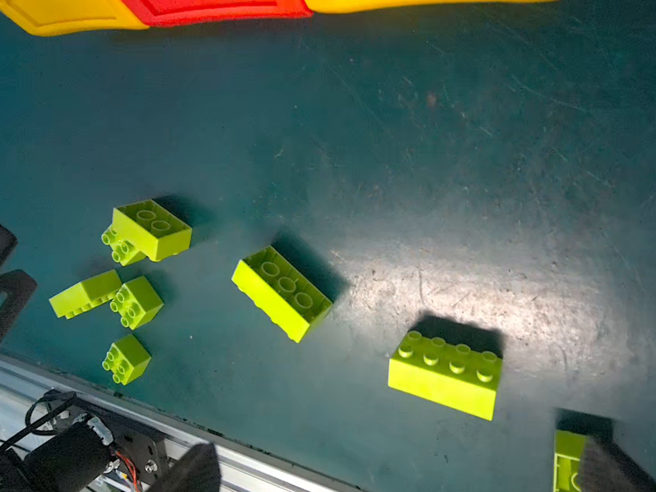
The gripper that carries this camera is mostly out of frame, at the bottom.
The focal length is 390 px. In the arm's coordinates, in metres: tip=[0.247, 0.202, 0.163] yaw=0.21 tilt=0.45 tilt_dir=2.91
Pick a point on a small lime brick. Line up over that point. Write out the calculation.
Small lime brick: at (94, 291)
Going straight down, the gripper lands at: (483, 264)
Error right in the picture ≈ -0.337 m
Error up in the picture ≈ -0.061 m
Picture right, in the arm's axes = (cos(yaw), sin(yaw)) = (cos(0.21), sin(0.21)) = (0.978, 0.208)
Picture up, in the arm's axes = (-sin(yaw), cos(yaw)) = (-0.208, 0.978)
Move = error right × picture right + error up × picture up = -0.337 × (0.978, 0.208) + (-0.061) × (-0.208, 0.978) = (-0.317, -0.130) m
Target = tip + move = (0.247, 0.202) + (-0.317, -0.130) = (-0.070, 0.072) m
Length of the move = √((-0.317)² + (-0.130)²) = 0.343 m
Lined up before the move (within 0.02 m)? 0.343 ≥ 0.02, so no
